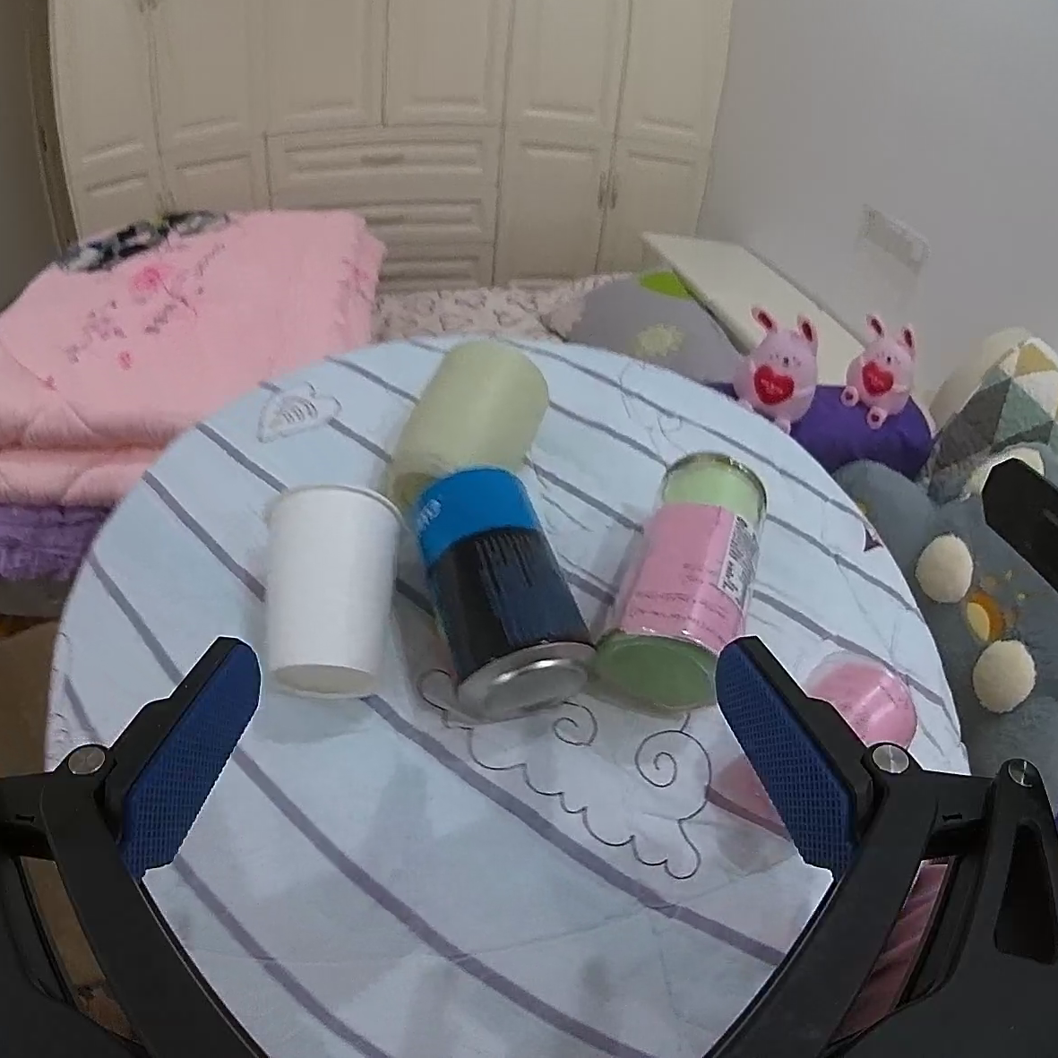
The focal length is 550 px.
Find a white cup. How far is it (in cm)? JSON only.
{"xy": [328, 587], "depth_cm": 22.8}
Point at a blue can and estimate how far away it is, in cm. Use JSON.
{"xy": [496, 587], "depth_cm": 22.9}
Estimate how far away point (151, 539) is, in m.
0.30
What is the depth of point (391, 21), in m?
1.25
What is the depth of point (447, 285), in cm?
192.5
